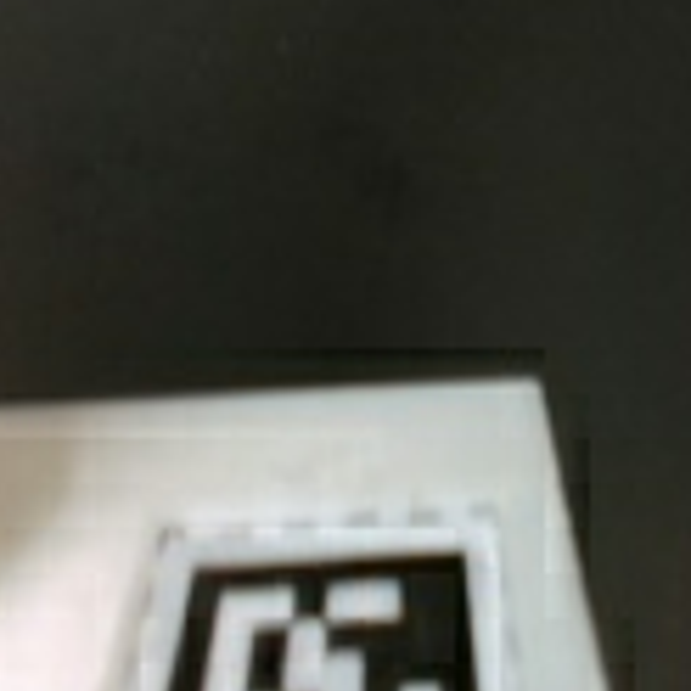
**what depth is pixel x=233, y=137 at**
I'd say 12.7 cm.

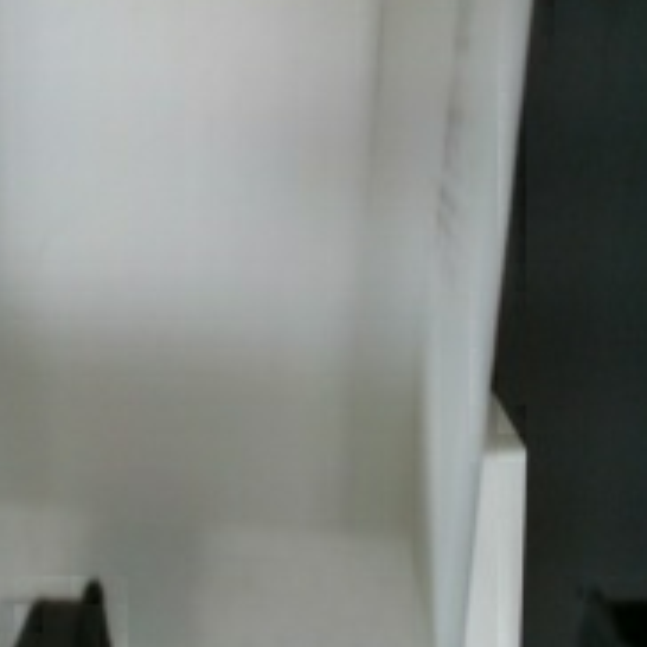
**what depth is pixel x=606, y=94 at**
I'd say 21.0 cm.

